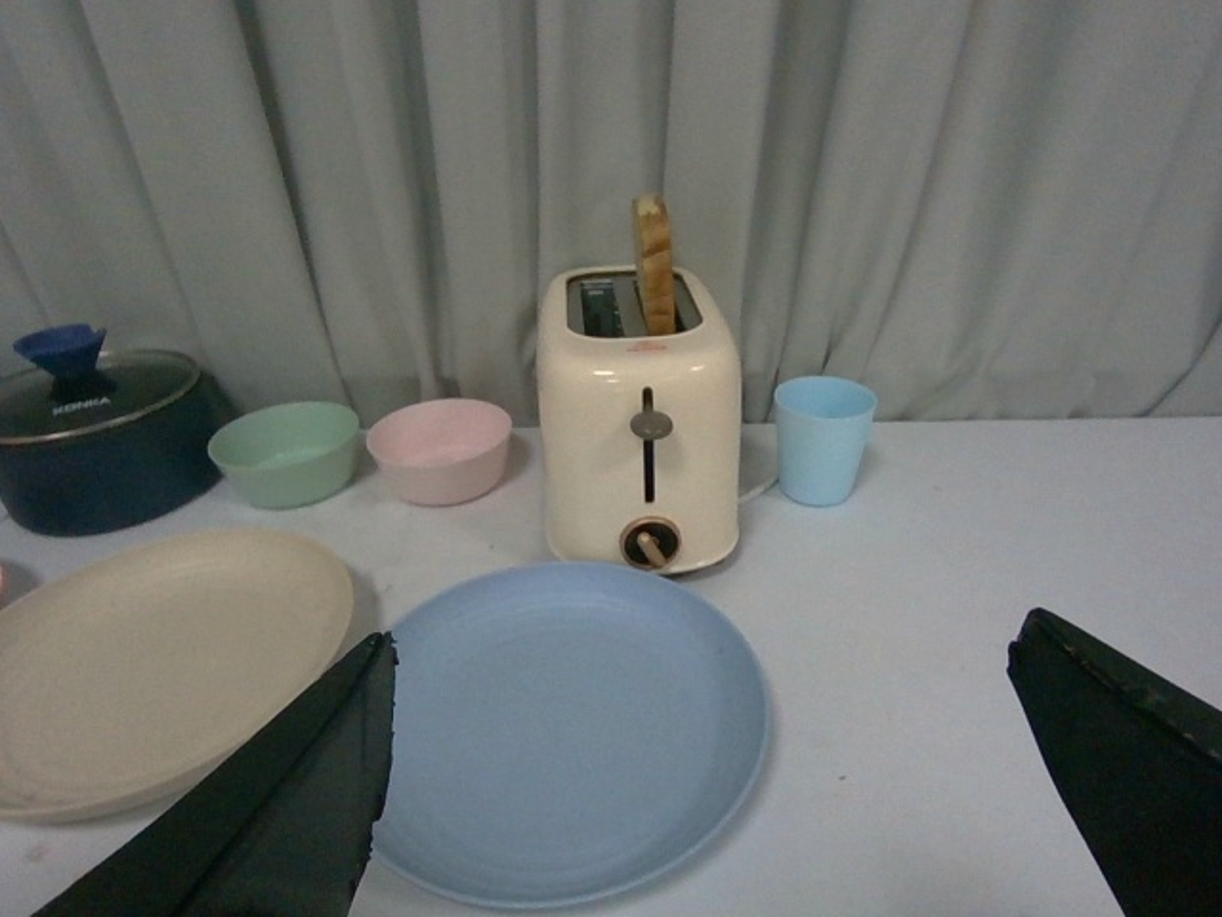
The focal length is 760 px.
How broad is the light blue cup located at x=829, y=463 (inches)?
Probably around 2.6 inches.
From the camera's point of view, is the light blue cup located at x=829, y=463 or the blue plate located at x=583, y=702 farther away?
My answer is the light blue cup.
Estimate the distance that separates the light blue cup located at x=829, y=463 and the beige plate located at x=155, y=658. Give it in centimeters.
Roughly 47.3 centimeters in a straight line.
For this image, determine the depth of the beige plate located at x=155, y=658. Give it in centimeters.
46.2 centimeters from the camera.
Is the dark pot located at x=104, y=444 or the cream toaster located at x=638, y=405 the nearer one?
Pretty sure it's the cream toaster.
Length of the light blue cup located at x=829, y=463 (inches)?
Roughly 4.1 inches.
